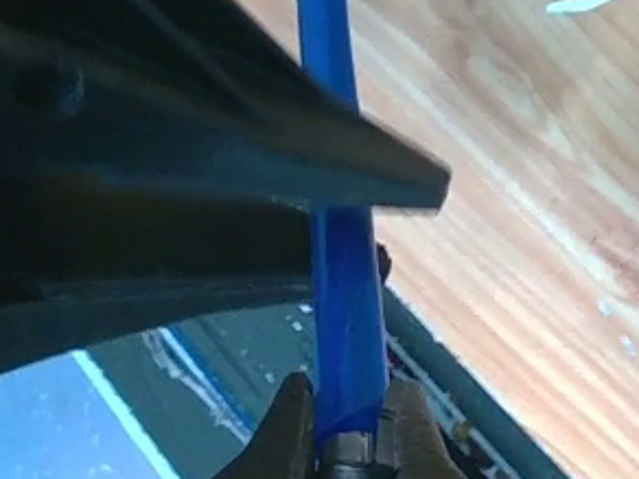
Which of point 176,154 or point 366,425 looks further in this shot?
point 176,154

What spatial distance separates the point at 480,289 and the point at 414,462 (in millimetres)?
162

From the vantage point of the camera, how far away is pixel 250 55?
17.2 centimetres

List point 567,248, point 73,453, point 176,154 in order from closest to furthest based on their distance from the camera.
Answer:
point 176,154 → point 567,248 → point 73,453

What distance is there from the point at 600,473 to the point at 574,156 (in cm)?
8.5

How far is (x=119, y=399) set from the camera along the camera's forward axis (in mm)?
409

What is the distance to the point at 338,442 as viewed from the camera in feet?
0.363

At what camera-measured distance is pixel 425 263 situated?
272mm

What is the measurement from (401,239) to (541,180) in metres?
0.053

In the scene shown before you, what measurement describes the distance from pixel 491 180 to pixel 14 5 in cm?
13.7

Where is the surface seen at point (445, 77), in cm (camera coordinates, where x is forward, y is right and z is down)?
(25.3, 3.4, -4.3)

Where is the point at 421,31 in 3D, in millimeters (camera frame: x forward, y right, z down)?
(256, 28, -56)

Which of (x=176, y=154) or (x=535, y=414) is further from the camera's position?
(x=535, y=414)

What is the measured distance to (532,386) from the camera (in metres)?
0.253

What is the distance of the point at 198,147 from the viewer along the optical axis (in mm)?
148

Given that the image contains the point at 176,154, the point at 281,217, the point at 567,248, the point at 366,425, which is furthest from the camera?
the point at 567,248

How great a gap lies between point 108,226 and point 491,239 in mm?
118

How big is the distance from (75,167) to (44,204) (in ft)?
0.106

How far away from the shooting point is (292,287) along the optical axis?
177 millimetres

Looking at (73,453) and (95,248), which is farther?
(73,453)

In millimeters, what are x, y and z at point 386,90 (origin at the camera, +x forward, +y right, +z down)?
(269, 20, -42)

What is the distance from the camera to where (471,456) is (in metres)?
0.284

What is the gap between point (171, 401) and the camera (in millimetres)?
377
